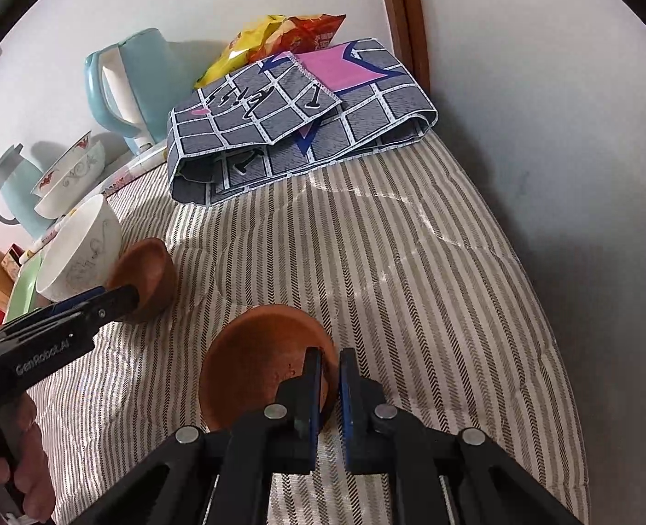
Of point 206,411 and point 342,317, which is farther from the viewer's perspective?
point 342,317

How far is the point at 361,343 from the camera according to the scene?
14.5 centimetres

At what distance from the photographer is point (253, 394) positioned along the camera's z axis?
125mm

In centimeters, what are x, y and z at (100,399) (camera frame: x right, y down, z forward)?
(-18.5, 10.8, 15.8)

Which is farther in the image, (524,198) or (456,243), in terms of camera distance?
(524,198)

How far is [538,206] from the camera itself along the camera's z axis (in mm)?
252

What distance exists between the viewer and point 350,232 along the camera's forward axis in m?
0.189

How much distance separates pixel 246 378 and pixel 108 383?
147 mm

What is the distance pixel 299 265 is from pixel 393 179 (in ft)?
0.331

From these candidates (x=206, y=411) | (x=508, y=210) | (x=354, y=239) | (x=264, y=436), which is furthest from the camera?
(x=508, y=210)

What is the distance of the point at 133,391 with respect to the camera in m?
0.158

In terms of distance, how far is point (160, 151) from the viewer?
32.4cm

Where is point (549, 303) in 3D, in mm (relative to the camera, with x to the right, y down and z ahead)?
(275, 44, 260)

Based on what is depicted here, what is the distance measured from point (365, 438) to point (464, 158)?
18.59 inches

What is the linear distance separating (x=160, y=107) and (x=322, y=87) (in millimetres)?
258

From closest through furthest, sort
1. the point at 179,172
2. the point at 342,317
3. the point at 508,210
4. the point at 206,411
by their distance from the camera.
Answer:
the point at 206,411
the point at 342,317
the point at 179,172
the point at 508,210

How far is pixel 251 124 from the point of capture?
0.251m

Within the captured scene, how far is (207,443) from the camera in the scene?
0.061 meters

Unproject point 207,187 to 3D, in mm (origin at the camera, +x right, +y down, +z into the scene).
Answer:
(-109, -72, 247)

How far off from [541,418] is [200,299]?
226 millimetres

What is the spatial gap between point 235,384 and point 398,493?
0.101 m

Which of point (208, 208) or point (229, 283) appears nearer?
point (229, 283)

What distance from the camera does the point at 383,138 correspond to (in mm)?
230
